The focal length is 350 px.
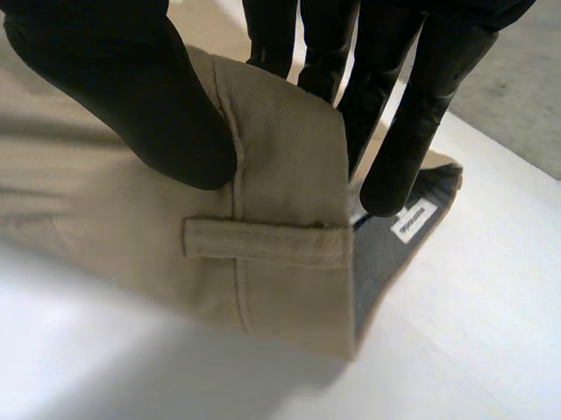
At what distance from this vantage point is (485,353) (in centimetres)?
21.9

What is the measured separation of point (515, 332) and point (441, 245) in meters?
0.080

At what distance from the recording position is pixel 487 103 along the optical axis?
613 mm

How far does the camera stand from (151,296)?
160 mm

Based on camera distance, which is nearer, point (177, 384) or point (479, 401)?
point (177, 384)

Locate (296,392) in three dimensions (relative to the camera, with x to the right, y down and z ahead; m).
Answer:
(0.009, 0.085, 0.157)

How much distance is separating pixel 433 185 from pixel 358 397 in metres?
0.253

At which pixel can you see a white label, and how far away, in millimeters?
(413, 220), 300 millimeters

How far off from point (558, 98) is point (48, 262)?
0.713m

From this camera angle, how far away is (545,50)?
0.542 m

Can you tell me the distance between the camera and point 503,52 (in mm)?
575

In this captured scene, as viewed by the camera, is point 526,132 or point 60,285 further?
point 526,132

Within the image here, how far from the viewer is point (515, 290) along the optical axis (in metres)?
0.281

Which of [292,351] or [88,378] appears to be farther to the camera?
[292,351]

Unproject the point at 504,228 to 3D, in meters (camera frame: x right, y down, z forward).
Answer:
(0.237, 0.023, 0.357)

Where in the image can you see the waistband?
(280, 176)

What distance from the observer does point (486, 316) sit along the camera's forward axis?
0.244 meters

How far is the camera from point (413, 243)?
276 millimetres

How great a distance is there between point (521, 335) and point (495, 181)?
10.73 inches
